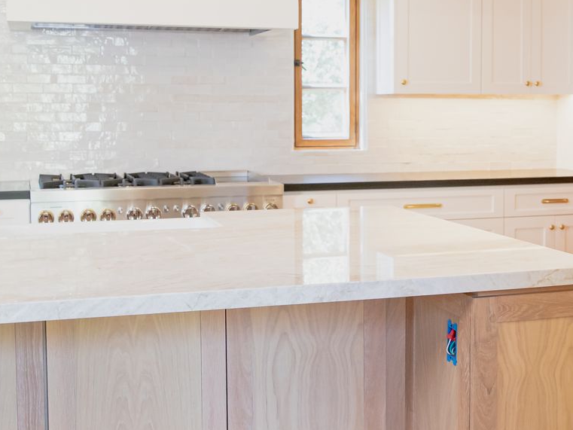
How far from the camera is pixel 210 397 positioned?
2.34m

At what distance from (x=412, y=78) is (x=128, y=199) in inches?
68.4

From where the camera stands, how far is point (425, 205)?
16.2 ft

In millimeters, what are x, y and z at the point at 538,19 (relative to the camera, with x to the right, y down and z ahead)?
(1486, -1154, 5206)

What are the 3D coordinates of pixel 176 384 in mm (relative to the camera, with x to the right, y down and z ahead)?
(-265, 414, 2323)

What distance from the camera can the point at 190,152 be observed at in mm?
5113

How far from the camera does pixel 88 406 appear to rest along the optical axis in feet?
7.48

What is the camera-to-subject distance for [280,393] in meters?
2.41

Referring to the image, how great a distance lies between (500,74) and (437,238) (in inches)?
114

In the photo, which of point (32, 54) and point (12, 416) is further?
point (32, 54)

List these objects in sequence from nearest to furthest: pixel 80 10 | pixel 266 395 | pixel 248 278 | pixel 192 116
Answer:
pixel 248 278 < pixel 266 395 < pixel 80 10 < pixel 192 116

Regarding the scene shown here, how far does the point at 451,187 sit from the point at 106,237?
2.73 m

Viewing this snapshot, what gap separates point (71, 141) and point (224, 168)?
32.3 inches

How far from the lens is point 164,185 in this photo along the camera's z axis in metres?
4.52

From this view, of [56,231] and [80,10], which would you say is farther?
[80,10]

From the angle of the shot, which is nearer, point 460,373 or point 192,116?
point 460,373

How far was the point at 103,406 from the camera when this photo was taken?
2.29 m

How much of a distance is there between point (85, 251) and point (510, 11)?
11.6 ft

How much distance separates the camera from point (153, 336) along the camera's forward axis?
7.53ft

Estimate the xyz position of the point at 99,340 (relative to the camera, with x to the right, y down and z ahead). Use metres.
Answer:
(-0.44, 0.30, 2.27)

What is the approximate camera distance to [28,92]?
16.1ft

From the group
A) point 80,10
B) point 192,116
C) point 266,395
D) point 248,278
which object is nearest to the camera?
point 248,278

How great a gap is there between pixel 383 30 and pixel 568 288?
3.22 meters
